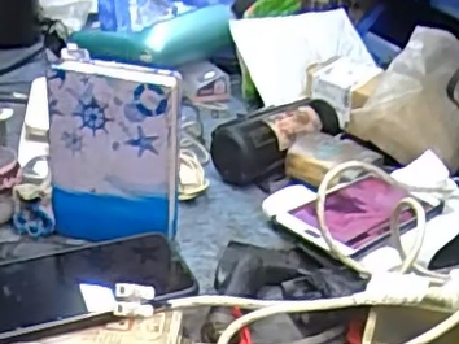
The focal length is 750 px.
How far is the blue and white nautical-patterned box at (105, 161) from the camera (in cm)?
59.1
